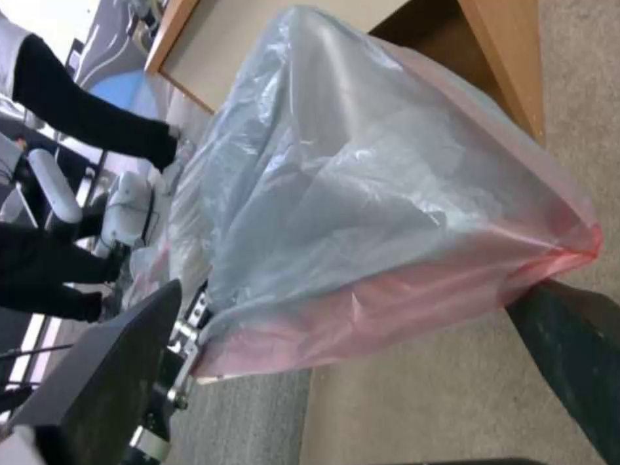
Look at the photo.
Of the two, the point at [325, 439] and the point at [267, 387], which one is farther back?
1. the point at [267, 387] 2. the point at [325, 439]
1.
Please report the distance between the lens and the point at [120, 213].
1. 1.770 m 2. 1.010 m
1.
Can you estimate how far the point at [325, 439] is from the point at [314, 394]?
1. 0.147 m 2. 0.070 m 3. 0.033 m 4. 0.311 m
2.
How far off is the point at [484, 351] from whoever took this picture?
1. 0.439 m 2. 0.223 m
1.
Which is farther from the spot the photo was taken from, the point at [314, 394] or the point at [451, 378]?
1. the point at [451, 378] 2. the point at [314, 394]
2.
